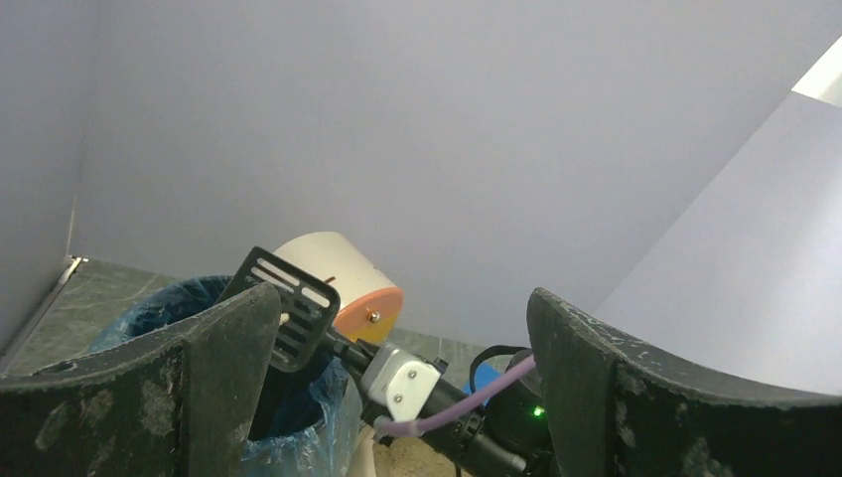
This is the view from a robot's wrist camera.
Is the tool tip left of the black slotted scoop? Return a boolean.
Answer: False
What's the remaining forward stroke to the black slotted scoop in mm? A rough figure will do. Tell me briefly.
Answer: Roughly 101 millimeters.
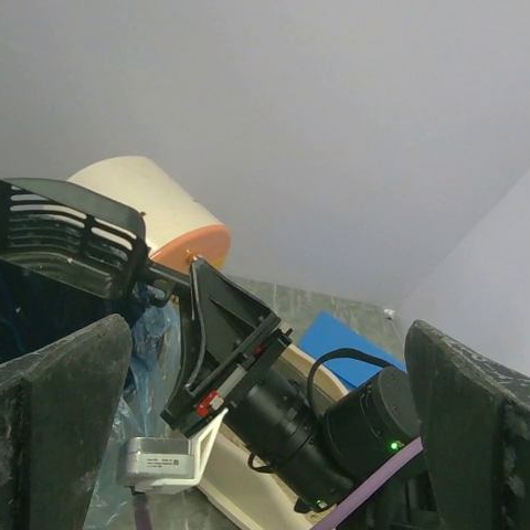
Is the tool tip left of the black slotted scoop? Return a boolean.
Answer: False
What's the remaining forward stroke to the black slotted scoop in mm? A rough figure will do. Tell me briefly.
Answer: Roughly 173 millimeters.
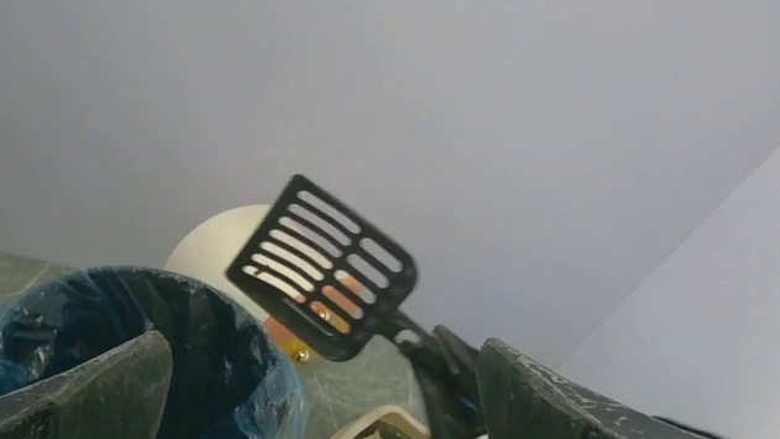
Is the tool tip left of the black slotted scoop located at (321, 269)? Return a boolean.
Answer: False
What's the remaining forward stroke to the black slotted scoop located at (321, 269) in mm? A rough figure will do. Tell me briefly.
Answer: Roughly 172 millimeters.
